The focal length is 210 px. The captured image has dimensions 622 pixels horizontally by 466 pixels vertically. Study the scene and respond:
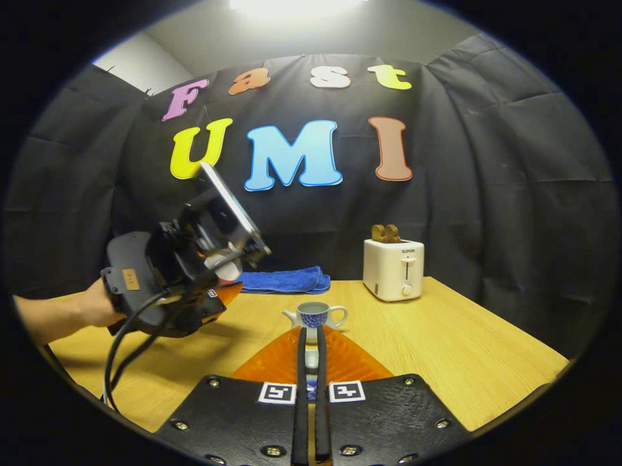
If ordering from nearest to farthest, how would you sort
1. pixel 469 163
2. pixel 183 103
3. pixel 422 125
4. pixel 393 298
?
1. pixel 393 298
2. pixel 469 163
3. pixel 422 125
4. pixel 183 103

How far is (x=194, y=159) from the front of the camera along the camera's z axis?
0.711 metres

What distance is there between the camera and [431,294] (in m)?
0.491

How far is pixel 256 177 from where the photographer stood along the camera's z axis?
707mm

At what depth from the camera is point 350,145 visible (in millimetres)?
686

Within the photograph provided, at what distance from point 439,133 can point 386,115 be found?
23.8 cm

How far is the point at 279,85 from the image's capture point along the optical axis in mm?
704

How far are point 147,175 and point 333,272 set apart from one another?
962mm

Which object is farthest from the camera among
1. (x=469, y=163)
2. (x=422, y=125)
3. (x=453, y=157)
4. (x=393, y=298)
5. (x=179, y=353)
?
(x=422, y=125)

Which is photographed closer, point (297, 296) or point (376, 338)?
point (376, 338)

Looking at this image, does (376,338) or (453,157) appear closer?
(376,338)

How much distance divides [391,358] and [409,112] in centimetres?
96.0

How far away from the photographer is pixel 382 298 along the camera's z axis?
479 mm

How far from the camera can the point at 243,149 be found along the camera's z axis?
709mm

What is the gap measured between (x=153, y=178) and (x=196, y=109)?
1.450 feet

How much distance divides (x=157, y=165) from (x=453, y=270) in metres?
1.329

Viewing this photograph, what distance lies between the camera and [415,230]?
0.684 m

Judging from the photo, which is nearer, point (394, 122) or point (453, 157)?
point (453, 157)

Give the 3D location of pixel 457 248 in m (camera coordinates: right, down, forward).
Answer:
(0.526, 0.058, 0.606)

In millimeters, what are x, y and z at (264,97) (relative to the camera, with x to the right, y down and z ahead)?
(-202, -685, 710)

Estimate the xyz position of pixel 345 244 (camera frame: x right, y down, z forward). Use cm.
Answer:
(12.0, 4.7, 70.3)

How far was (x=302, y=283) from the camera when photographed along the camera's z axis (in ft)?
1.970

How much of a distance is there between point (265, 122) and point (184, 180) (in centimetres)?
42.5
